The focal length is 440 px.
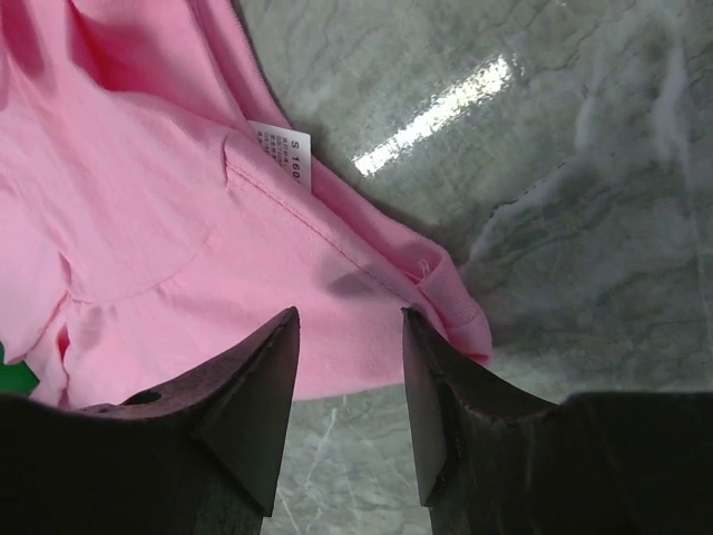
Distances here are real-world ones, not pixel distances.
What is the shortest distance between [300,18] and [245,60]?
0.025 m

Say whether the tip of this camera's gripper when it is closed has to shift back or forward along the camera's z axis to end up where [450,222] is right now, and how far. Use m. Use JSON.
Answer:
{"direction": "back", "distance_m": 0.022}

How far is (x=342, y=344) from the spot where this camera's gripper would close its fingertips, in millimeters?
24

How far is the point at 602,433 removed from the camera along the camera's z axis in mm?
32

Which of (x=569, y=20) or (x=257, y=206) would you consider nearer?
(x=569, y=20)

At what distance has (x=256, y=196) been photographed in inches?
6.09

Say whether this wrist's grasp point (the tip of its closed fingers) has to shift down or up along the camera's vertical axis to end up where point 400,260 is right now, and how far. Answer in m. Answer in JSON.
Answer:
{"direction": "up", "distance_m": 0.020}

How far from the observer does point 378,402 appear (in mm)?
186

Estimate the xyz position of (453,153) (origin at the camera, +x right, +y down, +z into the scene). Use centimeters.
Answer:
(2.4, -3.0, 11.7)

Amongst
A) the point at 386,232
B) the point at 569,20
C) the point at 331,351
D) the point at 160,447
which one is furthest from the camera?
the point at 331,351

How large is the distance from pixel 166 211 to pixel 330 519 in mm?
208

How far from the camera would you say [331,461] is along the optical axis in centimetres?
23.4

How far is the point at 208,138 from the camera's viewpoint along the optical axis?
0.492ft

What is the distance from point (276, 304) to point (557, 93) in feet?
0.426

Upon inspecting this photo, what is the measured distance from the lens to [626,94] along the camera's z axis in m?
0.090

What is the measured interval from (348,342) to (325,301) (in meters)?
0.018

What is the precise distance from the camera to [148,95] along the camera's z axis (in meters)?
0.160

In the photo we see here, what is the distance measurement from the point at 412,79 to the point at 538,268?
0.060 m

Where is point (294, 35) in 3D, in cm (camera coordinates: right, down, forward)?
(-2.1, -6.7, 12.7)

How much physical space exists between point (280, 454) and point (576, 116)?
0.367 ft

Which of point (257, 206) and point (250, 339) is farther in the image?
point (257, 206)

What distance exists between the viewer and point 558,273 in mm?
116

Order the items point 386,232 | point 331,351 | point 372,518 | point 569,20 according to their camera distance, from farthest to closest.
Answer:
point 372,518
point 331,351
point 386,232
point 569,20

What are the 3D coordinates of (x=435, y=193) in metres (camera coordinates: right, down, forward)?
(0.020, -0.021, 0.126)

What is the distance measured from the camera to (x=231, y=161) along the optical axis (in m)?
0.151

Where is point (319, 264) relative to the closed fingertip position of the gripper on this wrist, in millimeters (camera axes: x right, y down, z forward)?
(-11, -19, 7)

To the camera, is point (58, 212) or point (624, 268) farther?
point (58, 212)
